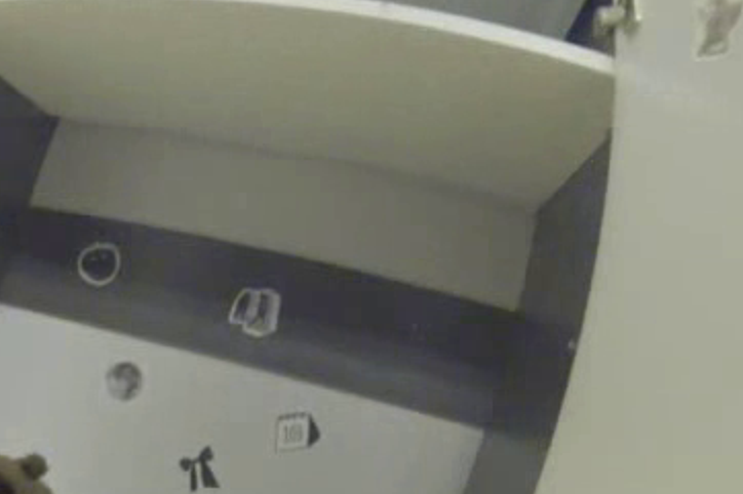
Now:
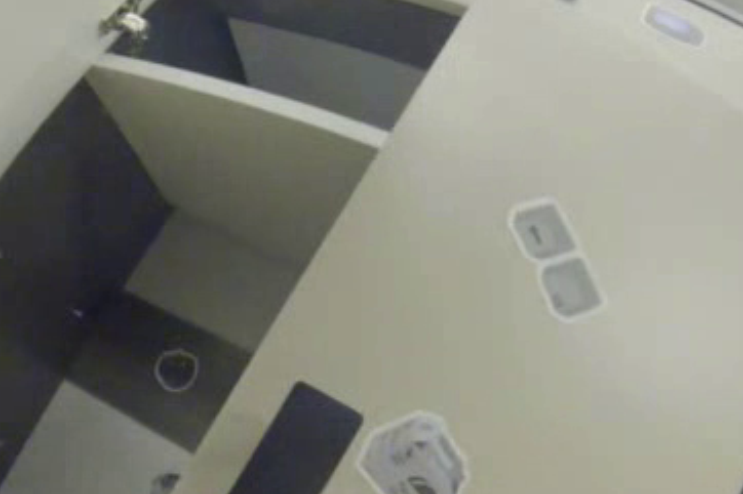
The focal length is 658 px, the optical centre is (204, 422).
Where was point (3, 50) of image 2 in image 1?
out of view
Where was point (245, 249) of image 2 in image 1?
[133, 143]
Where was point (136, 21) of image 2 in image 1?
out of view
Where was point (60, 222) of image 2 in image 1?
out of view
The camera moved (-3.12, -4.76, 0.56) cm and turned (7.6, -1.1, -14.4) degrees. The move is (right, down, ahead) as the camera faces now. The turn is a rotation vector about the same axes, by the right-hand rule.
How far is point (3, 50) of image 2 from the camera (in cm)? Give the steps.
Same point in image 1: out of view, so can't triangulate
Estimated depth ≈ 33.5 cm
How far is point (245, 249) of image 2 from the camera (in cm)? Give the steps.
Same point in image 1: (133, 143)
Lens distortion: too large to triangulate
Estimated depth ≈ 66.2 cm
